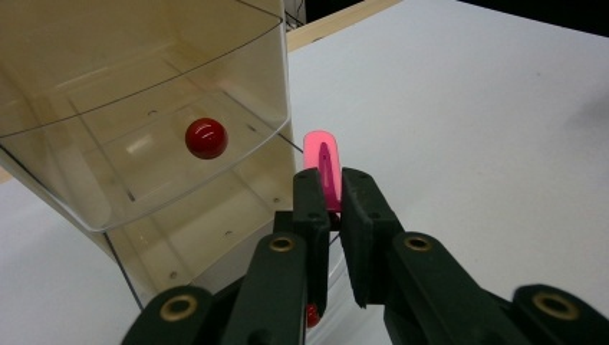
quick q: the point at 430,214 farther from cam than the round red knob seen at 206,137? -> yes
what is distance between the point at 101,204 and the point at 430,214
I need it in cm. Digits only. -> 23.4
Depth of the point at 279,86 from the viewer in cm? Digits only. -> 17.5
